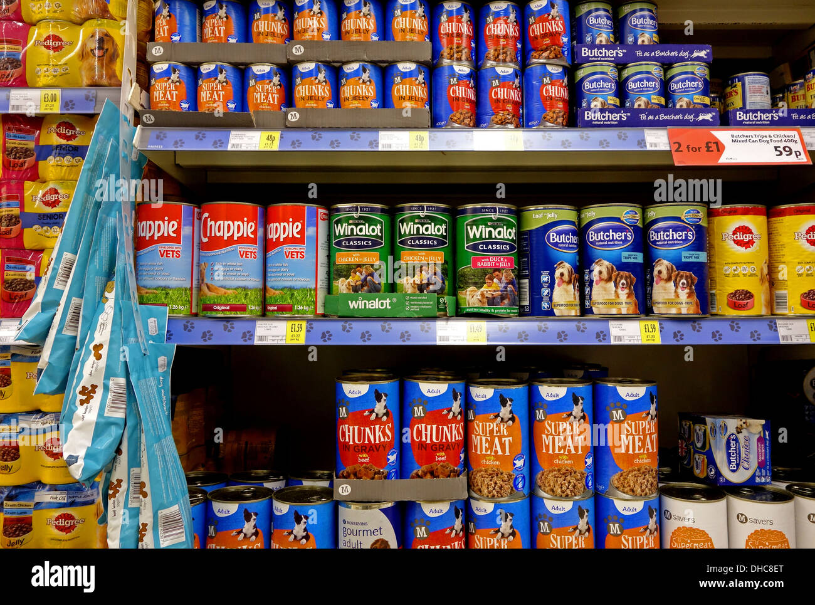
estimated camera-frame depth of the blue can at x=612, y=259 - 36.3 inches
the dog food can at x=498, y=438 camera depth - 35.3 inches
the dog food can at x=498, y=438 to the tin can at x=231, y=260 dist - 19.4 inches
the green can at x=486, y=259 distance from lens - 36.4 inches
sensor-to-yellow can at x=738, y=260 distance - 36.0 inches
